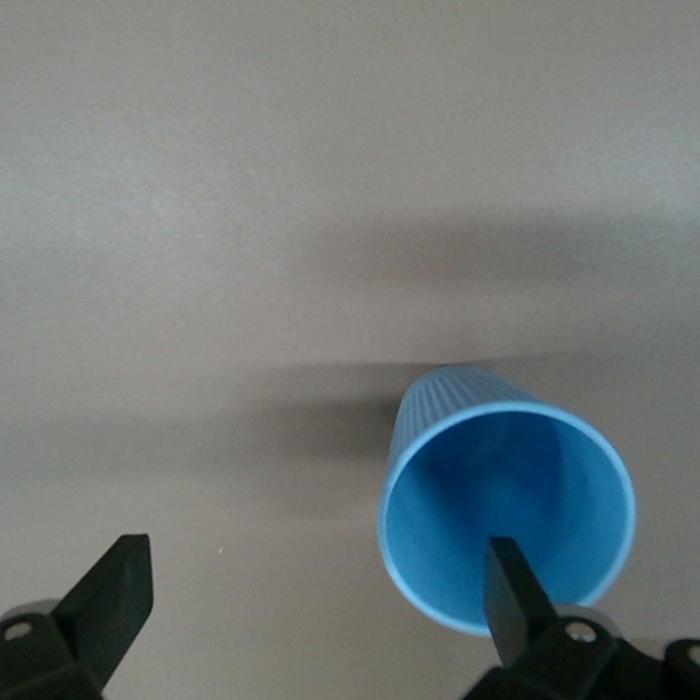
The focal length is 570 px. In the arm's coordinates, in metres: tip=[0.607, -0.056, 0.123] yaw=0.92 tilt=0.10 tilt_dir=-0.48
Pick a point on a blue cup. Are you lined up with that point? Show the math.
Blue cup: at (486, 463)
Going straight down, the gripper lands at: (328, 435)
Gap right in the picture ≈ 0.079 m
Gap up in the picture ≈ -0.013 m
Picture right, in the arm's axes = (cos(yaw), sin(yaw)) = (cos(0.92), sin(0.92)) = (0.606, 0.796)
Picture up, in the arm's axes = (-sin(yaw), cos(yaw)) = (-0.796, 0.606)
Move = gap right · picture right + gap up · picture up = 0.079 · (0.606, 0.796) + (-0.013) · (-0.796, 0.606) = (0.058, 0.055) m
Target = tip + move = (0.607, -0.056) + (0.058, 0.055) = (0.665, -0.001) m
Length of the move = √(0.058² + 0.055²) = 0.080 m
Lined up (within 0.02 m)? 0.080 ≥ 0.02, so no
